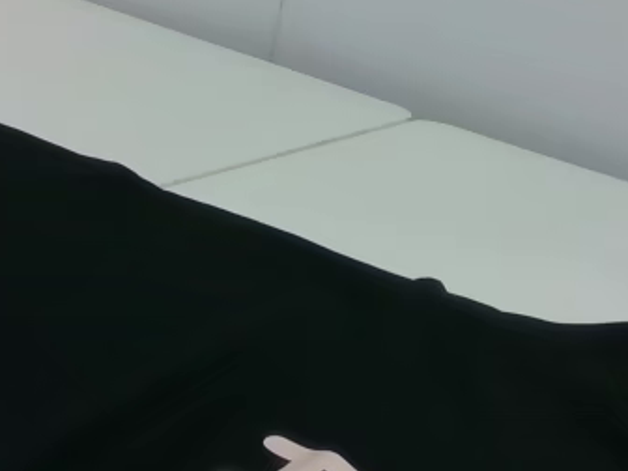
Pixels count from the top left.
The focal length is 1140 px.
The depth of the spot at column 172, row 466 is 0.380 meters.
The depth of the spot at column 548, row 236 is 0.703 meters.
The depth of the spot at column 589, row 180 is 0.844 meters.
The depth of the spot at column 242, row 397 is 0.425 meters.
The depth of the spot at column 413, row 58 is 0.953 meters.
